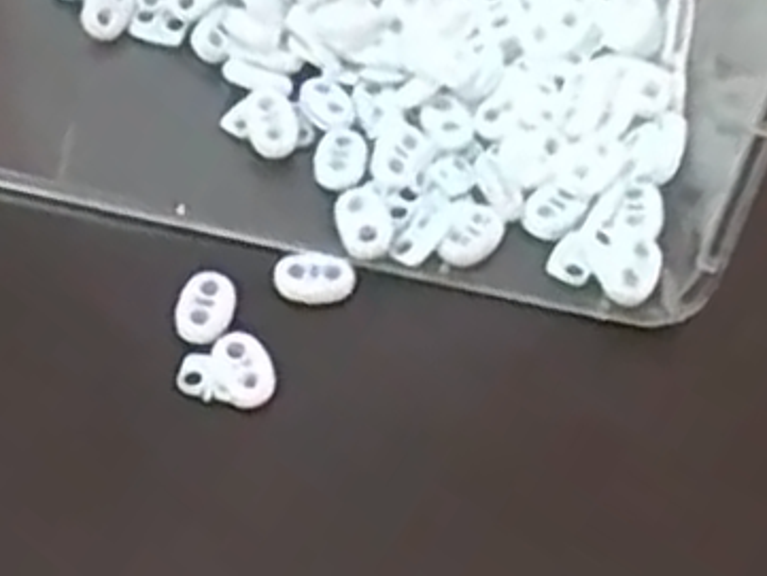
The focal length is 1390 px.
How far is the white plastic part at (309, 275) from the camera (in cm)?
39.4
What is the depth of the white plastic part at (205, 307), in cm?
38.9
